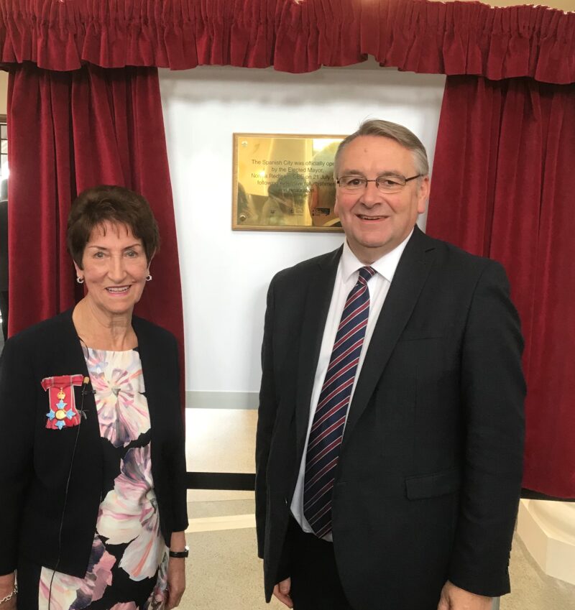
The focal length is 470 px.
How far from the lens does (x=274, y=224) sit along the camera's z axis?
5.51 ft

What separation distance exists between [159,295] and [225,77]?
0.79 metres

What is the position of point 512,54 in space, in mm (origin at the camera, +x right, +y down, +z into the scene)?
(694, -772, 1459)

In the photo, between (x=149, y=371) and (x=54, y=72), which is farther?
(x=54, y=72)

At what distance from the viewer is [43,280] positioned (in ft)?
5.29

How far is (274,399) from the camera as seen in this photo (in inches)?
52.2

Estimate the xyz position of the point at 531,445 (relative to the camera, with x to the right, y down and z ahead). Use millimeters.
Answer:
(852, 490, 1655)

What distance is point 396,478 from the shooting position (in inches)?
40.8

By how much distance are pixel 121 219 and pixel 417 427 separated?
866 millimetres

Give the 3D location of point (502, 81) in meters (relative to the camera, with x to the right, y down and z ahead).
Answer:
(0.72, -0.74, 1.58)

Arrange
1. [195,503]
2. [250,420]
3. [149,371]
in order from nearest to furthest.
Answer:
[149,371] < [250,420] < [195,503]

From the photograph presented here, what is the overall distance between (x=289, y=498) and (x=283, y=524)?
0.23 ft

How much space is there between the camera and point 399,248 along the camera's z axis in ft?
3.71

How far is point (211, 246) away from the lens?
1703mm

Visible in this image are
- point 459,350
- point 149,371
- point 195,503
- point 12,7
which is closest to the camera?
point 459,350

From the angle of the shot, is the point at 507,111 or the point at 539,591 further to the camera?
the point at 539,591

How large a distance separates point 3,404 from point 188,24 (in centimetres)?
120

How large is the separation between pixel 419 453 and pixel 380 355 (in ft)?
0.76

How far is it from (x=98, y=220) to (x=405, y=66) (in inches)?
40.4

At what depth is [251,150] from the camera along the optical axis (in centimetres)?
165

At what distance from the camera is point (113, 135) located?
158cm

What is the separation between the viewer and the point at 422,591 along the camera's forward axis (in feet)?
3.51

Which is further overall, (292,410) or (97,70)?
(97,70)
